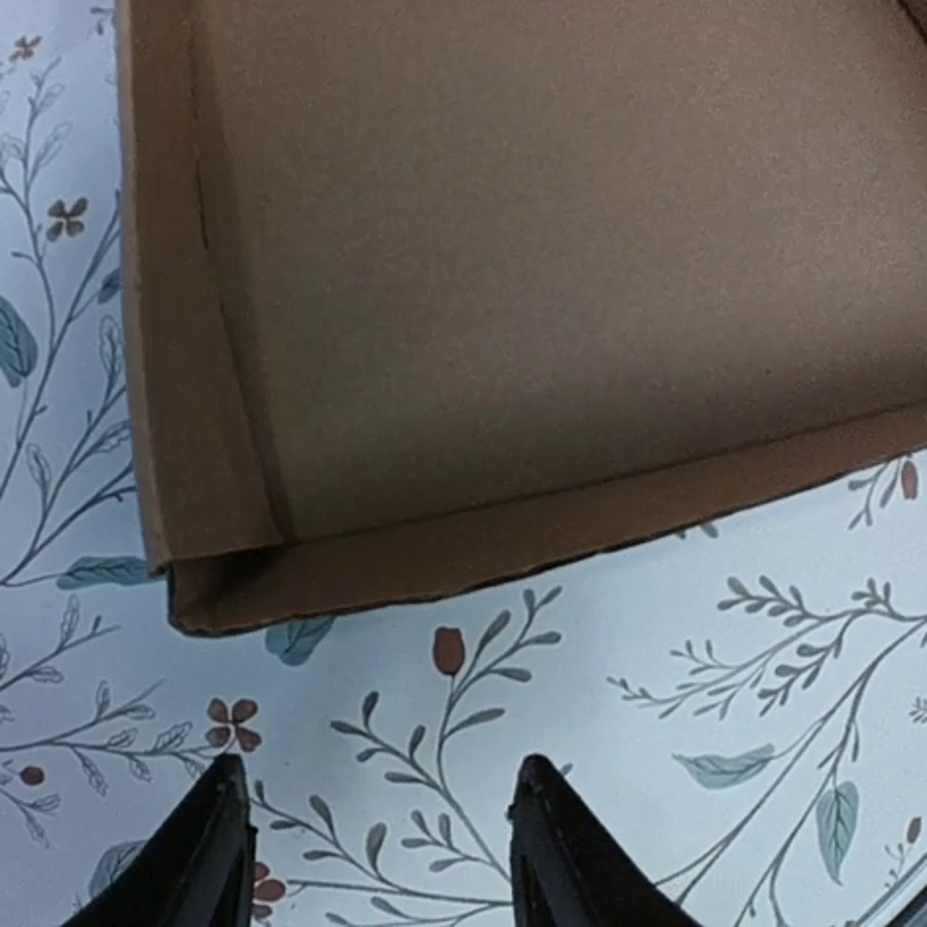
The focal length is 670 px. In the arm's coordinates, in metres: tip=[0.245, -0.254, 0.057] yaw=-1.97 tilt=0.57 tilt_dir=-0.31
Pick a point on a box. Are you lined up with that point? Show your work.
Box: pixel (518, 278)
Going straight down, the gripper lands at: (396, 705)
Error right in the image ≈ 0.029 m
Error up in the image ≈ 0.099 m
Image right, in the arm's axes = (cos(yaw), sin(yaw)) = (cos(-1.97), sin(-1.97)) = (-0.389, -0.921)
Image up, in the arm's axes = (-sin(yaw), cos(yaw)) = (0.921, -0.389)
Move = error right · image right + error up · image up = 0.029 · (-0.389, -0.921) + 0.099 · (0.921, -0.389) = (0.080, -0.065) m
Goal = tip + move = (0.245, -0.254) + (0.080, -0.065) = (0.325, -0.319) m
Distance to move = √(0.080² + (-0.065)²) = 0.103 m
Lined up (within 0.02 m)? 0.103 ≥ 0.02, so no
